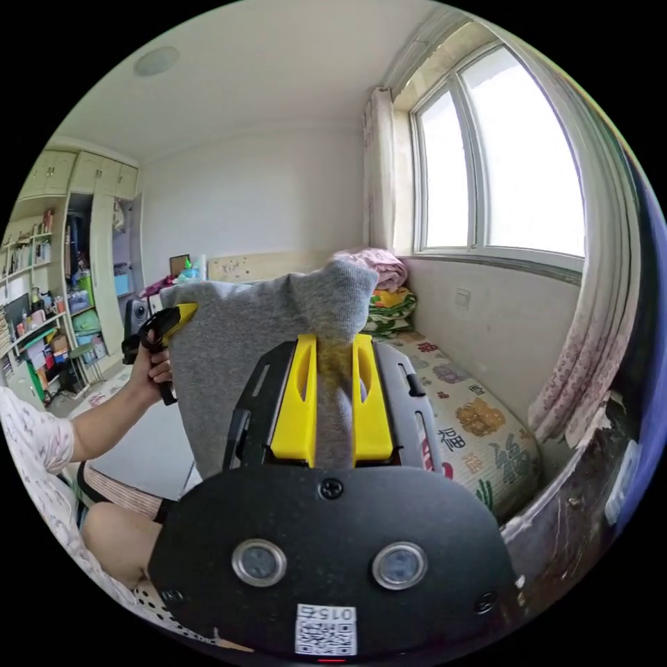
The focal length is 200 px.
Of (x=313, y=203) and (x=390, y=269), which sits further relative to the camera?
(x=313, y=203)

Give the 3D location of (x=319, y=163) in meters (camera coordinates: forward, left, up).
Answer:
(2.222, 0.221, 2.605)

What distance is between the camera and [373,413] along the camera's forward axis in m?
0.073

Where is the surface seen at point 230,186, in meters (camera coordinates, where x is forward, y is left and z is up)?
(2.255, 1.616, 2.377)

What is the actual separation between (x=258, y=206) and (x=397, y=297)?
2537 millimetres

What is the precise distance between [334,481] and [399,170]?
2.398 meters

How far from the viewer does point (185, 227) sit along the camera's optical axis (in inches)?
95.48

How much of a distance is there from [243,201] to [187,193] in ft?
3.647

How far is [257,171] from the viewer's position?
2.199 metres

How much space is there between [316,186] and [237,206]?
125.5 cm

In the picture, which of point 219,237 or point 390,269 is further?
point 219,237

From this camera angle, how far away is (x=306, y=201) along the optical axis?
2.485 metres

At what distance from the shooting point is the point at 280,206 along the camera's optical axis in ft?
8.175

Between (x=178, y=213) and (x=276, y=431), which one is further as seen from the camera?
(x=178, y=213)

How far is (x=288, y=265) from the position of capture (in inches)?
115.12

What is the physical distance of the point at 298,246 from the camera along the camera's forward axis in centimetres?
278.8

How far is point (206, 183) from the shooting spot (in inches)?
85.10

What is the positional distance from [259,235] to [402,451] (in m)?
3.301

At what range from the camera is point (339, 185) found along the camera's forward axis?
2397 millimetres

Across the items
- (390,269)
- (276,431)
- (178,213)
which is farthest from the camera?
(178,213)

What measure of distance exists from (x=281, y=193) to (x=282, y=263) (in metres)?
1.101

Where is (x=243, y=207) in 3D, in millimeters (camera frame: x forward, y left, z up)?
(2439, 1395, 2030)

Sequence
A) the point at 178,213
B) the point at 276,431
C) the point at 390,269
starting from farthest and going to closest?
the point at 178,213 → the point at 390,269 → the point at 276,431
